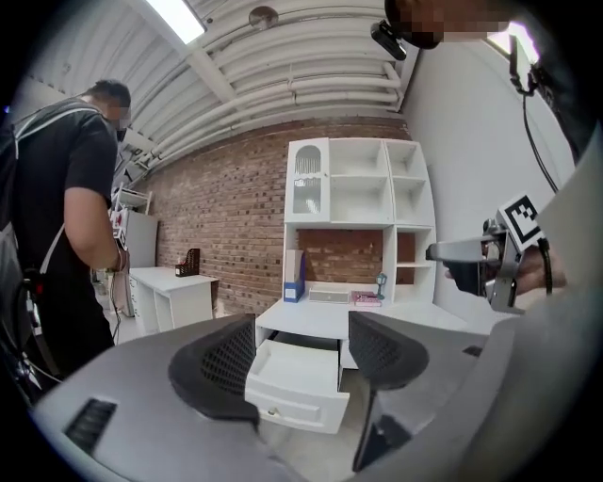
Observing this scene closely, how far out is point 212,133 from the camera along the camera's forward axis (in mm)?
1385

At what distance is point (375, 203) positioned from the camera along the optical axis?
104.6cm

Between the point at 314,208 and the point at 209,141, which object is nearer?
the point at 314,208

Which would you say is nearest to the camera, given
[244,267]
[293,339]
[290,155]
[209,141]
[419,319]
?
[419,319]

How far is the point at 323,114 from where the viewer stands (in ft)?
4.15

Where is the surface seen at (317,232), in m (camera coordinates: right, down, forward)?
(0.133, -0.064, 1.197)

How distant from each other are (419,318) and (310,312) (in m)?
0.56

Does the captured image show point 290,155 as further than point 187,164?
No

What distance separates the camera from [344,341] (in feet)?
1.59

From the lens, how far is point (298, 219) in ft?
2.98

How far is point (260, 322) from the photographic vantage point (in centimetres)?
55.2

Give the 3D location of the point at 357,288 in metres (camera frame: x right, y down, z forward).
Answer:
(0.425, 0.371, 1.022)

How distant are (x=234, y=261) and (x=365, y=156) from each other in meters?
1.56

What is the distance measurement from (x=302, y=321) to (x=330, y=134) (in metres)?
1.64

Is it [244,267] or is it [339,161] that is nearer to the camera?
[339,161]

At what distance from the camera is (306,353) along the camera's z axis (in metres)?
0.54

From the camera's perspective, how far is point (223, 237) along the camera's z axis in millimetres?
1395

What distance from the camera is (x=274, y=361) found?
1.759ft

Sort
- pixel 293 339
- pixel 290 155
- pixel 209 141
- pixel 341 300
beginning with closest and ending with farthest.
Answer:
pixel 293 339 → pixel 341 300 → pixel 290 155 → pixel 209 141

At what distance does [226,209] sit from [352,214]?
127.1 cm

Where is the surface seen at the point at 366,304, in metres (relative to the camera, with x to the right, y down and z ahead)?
(0.378, 0.382, 0.760)

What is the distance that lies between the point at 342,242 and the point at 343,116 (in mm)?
1405

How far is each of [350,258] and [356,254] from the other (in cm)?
6.3
